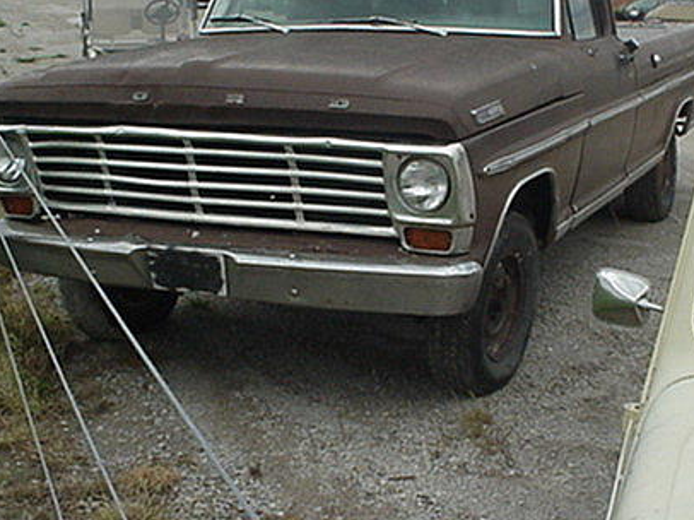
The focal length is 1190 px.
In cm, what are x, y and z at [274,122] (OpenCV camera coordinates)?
(-27, -51, 443)

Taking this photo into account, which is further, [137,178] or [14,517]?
[137,178]

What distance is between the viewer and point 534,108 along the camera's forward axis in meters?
4.90

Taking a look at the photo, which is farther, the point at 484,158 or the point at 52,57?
the point at 52,57

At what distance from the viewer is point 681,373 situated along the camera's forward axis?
2488 mm

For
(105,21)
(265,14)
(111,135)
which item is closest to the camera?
(111,135)

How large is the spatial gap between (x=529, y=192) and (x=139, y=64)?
5.73ft

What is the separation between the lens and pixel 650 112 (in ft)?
22.5

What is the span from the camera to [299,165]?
446cm

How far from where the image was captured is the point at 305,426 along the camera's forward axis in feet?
15.4

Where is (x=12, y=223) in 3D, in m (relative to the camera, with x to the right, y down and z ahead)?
(-1.43, -0.16, 5.13)

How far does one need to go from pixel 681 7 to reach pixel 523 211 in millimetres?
13127

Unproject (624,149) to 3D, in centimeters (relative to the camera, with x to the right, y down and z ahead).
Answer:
(151, -60, 642)

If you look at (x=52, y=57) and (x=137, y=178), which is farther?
(x=52, y=57)

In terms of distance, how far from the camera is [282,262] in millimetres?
4402

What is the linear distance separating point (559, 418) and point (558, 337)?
3.20 feet

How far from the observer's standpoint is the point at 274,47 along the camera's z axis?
523 cm

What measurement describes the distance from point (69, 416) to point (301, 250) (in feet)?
3.85

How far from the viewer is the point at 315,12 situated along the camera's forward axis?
5869 mm

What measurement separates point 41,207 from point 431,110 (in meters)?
1.84

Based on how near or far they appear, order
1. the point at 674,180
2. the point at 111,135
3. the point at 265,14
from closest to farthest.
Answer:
the point at 111,135, the point at 265,14, the point at 674,180

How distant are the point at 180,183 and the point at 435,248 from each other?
1.07 metres

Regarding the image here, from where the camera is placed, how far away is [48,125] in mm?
4959
